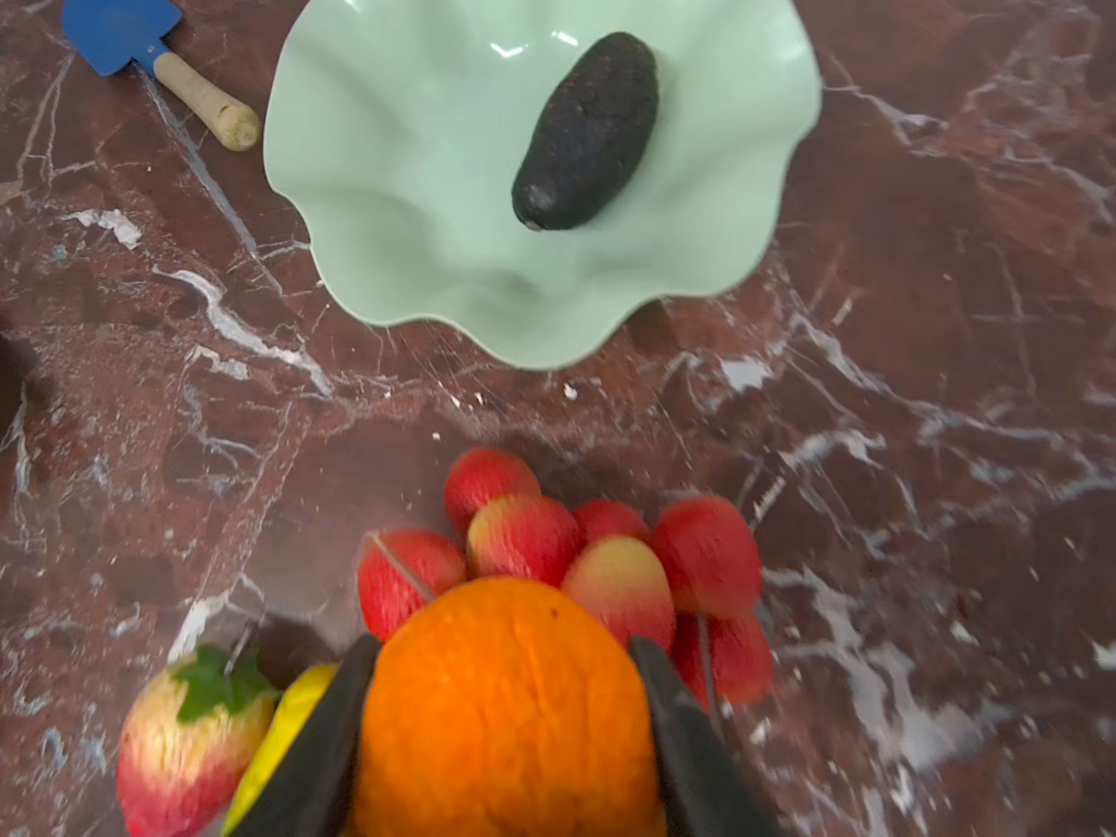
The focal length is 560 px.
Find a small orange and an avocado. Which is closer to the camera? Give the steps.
Small orange: pixel (504, 742), depth ≈ 6.9 cm
Avocado: pixel (593, 129), depth ≈ 23.9 cm
Compare the depths: 6.9 < 23.9
Closer: small orange
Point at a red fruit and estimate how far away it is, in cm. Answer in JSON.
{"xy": [704, 541], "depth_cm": 18.6}
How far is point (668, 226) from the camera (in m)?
0.25
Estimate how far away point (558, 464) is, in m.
0.25
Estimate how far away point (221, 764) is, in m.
0.20
